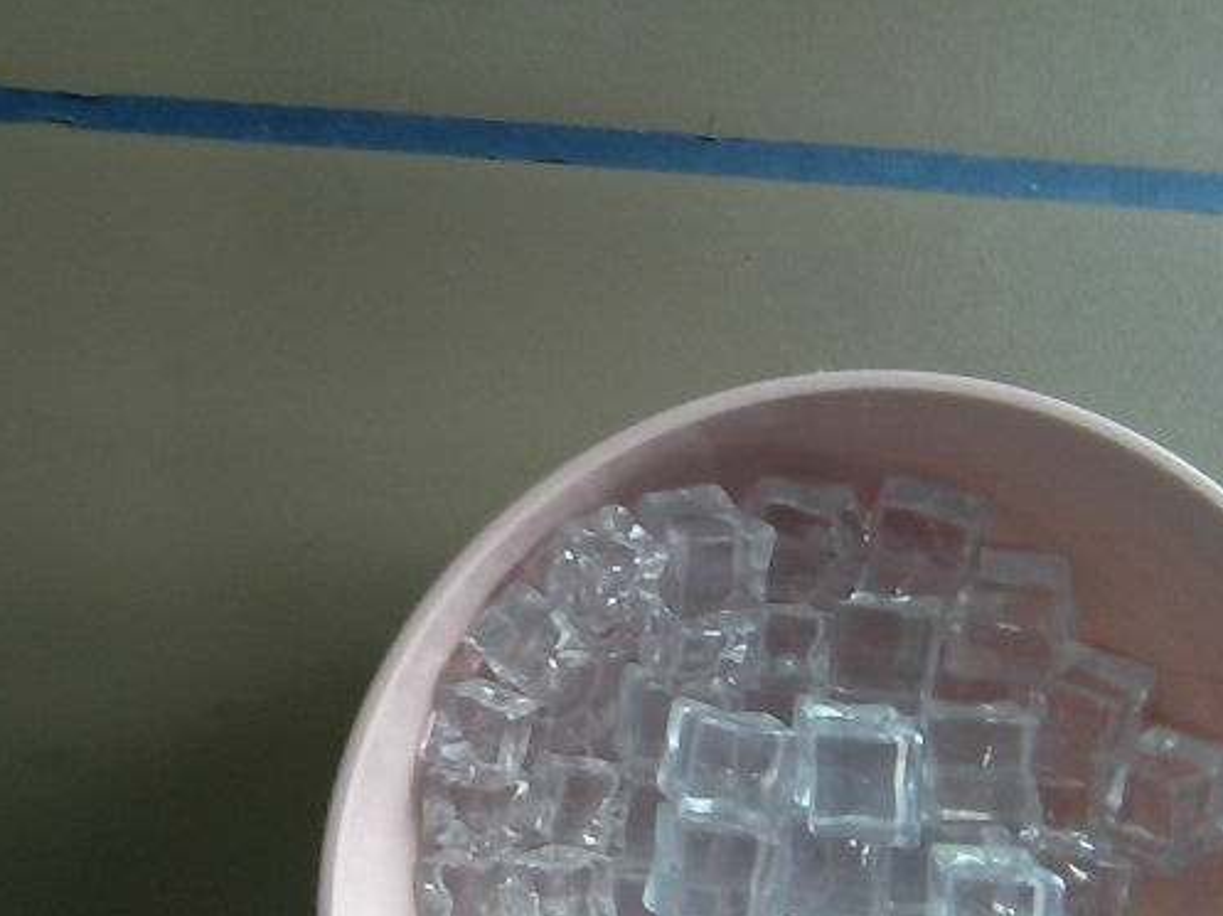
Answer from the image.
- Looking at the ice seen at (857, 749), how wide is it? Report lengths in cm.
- about 2.5 cm
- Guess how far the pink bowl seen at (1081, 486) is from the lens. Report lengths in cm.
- about 22.1 cm
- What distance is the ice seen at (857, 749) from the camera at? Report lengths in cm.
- about 24.3 cm
